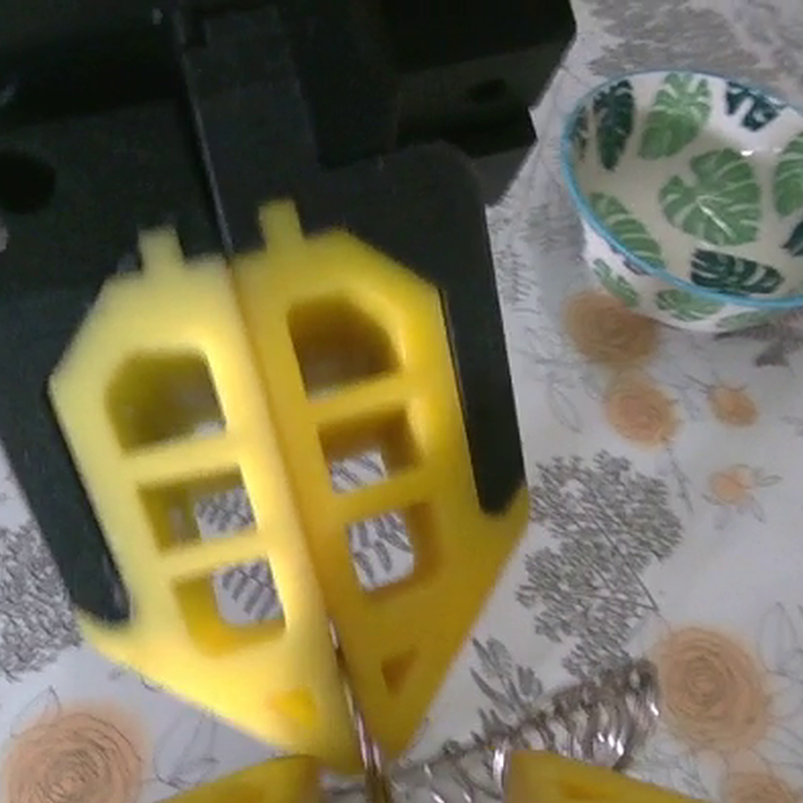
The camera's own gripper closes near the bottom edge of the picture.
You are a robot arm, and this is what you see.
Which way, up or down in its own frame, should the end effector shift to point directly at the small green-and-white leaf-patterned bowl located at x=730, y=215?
Up.
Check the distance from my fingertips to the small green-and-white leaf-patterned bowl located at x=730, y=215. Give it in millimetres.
323 mm.
